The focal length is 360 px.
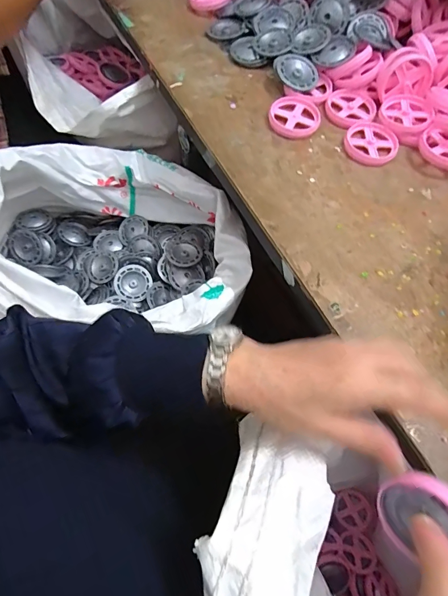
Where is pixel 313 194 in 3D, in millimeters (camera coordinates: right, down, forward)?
(103, -119, 411)

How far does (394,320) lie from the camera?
13.56 inches

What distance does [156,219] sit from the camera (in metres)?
0.632

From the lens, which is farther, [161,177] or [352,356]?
[161,177]

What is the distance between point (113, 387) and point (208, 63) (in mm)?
479

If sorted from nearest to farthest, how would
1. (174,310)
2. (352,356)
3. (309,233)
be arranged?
(352,356), (309,233), (174,310)

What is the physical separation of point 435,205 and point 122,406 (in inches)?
15.83

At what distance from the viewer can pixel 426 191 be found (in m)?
0.424

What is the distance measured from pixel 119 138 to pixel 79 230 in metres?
0.181

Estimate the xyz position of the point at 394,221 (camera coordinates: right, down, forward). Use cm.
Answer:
(19.0, -8.5, 39.8)

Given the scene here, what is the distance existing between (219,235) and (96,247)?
258mm

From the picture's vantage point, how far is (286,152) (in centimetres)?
44.0

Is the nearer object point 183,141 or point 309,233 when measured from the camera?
point 309,233

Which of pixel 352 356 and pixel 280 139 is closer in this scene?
pixel 352 356

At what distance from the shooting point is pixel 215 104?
475 millimetres

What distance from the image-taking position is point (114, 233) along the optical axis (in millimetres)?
633

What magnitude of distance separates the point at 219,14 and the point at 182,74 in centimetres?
15.8

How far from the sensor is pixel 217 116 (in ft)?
1.529

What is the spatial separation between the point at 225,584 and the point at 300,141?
0.446 metres

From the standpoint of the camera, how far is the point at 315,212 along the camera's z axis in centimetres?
40.0

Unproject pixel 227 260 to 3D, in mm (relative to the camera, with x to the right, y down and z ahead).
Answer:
(4, -50, 475)

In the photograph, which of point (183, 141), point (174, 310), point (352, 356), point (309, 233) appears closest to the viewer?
point (352, 356)

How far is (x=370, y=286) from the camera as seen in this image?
361 mm
